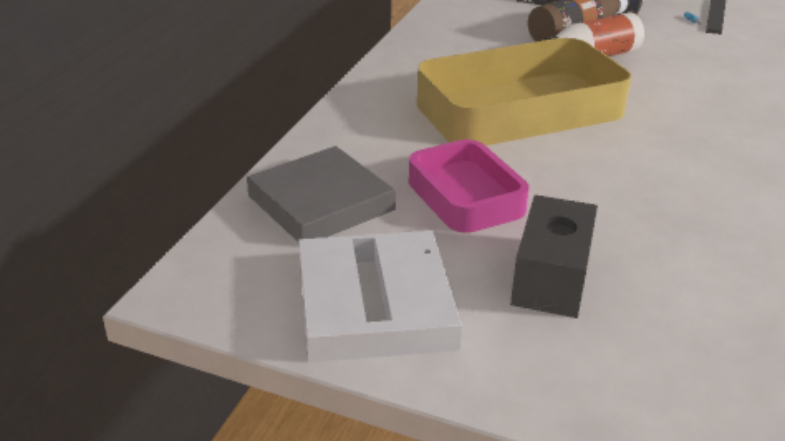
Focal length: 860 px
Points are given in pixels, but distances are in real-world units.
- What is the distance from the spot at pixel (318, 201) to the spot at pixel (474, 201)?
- 15.0 centimeters
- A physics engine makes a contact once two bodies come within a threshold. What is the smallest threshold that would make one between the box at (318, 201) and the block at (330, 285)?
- 2.2 centimeters
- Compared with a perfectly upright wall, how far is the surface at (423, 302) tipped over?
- 90 deg
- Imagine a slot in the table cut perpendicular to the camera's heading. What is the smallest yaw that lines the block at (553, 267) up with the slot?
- 74 deg
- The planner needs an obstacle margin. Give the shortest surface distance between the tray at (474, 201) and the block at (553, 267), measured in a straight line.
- 3.1 centimeters
